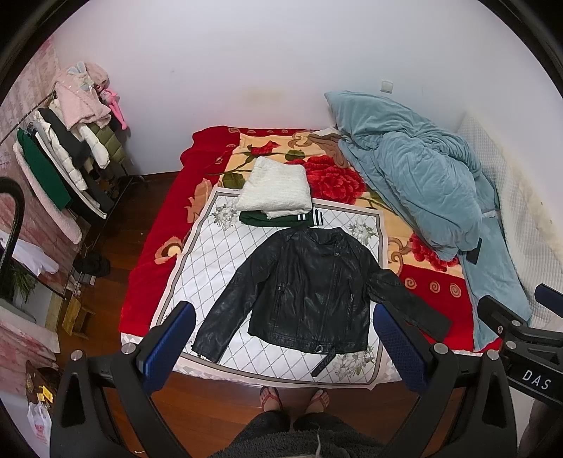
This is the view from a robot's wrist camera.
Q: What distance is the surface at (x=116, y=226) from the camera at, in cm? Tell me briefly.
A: Around 147.7 cm.
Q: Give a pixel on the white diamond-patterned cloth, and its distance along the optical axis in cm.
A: (x=218, y=261), 81.4 cm
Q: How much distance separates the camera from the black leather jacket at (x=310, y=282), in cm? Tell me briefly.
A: 75.1 cm or so.
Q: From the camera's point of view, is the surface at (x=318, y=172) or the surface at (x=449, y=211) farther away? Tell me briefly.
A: The surface at (x=318, y=172) is further away.
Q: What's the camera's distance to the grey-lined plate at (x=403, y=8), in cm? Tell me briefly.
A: I can't tell, because I don't see any grey-lined plate.
